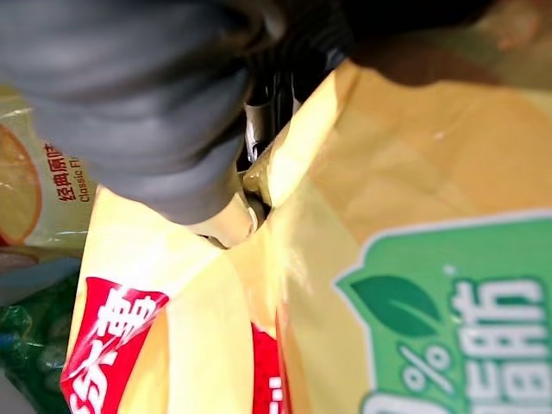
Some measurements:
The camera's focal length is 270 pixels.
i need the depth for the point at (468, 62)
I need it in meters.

Maybe 0.057 m.

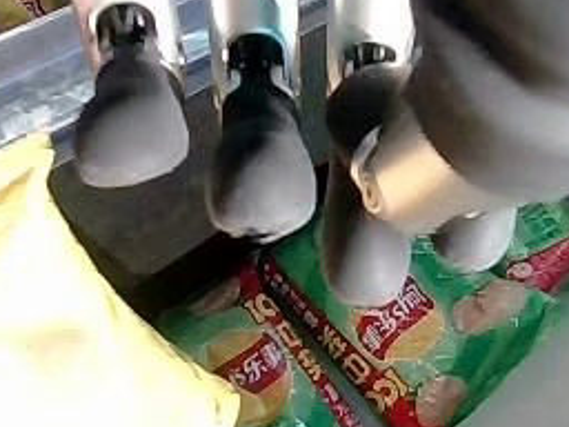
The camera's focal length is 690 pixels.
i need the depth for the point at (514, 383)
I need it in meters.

Maybe 0.559 m.

